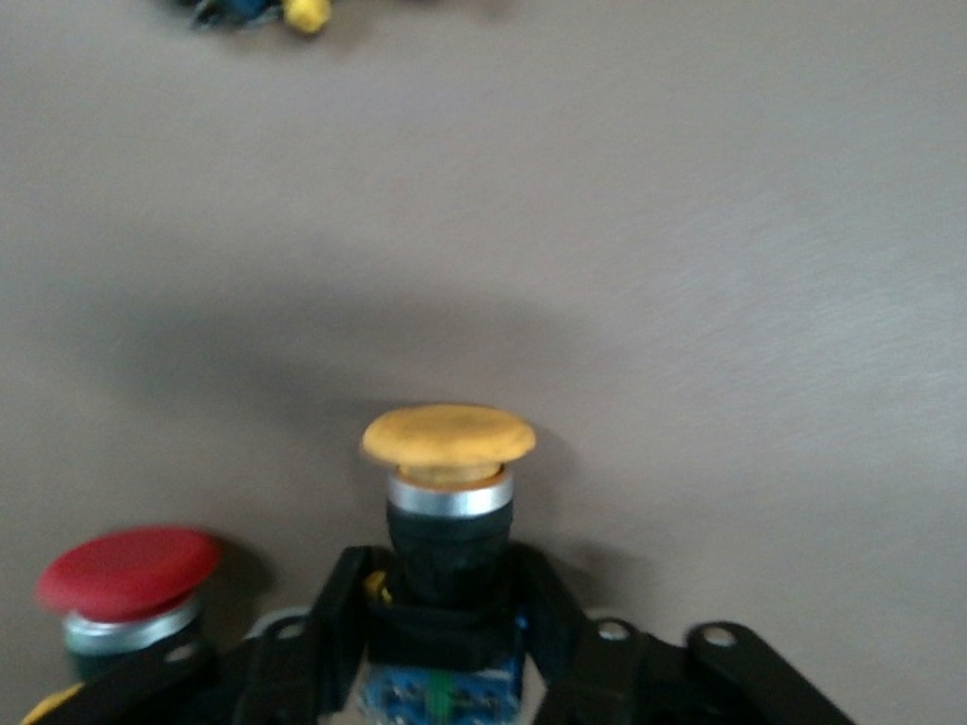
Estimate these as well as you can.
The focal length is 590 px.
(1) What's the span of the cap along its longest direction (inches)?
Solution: around 1.6 in
